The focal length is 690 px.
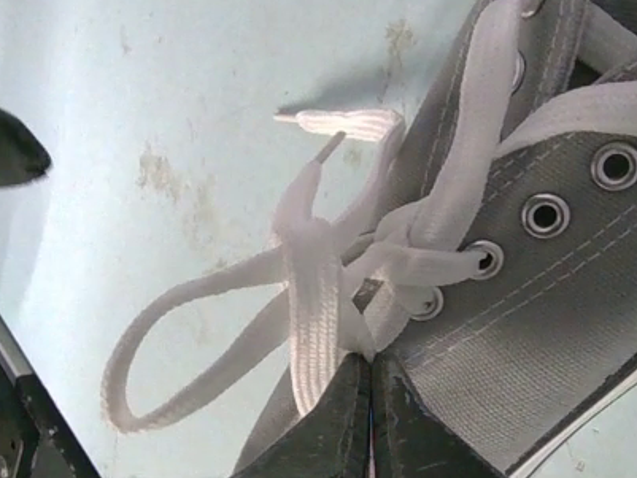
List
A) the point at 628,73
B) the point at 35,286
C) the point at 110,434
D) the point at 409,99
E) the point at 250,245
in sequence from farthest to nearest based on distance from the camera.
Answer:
the point at 35,286, the point at 110,434, the point at 250,245, the point at 409,99, the point at 628,73

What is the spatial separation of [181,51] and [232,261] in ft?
0.32

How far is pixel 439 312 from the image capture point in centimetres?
15.0

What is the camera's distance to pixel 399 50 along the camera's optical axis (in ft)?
0.73

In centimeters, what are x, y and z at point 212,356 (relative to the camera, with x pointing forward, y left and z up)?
(29.5, 4.5, -5.1)

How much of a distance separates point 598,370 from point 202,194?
0.640 feet

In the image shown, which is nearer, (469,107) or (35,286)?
(469,107)

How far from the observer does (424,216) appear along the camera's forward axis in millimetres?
140

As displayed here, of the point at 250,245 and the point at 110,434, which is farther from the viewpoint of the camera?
the point at 110,434

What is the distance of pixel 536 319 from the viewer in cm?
14.3

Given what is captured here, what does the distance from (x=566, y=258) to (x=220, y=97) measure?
187 mm

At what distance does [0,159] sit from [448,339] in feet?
0.33

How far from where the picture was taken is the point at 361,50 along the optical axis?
23.4 cm

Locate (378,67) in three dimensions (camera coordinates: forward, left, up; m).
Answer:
(0.229, -0.020, 0.056)

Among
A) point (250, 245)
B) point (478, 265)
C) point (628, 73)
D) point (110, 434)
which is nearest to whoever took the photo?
point (628, 73)

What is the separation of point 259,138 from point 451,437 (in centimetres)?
19.6

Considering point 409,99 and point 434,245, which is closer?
point 434,245

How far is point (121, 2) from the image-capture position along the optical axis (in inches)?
13.52

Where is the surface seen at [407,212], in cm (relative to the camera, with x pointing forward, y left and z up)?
(14.8, -2.0, 0.6)

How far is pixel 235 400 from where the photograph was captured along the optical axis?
11.12 inches

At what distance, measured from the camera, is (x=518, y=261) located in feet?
0.47

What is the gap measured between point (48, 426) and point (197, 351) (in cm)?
16.0

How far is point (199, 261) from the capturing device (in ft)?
0.98
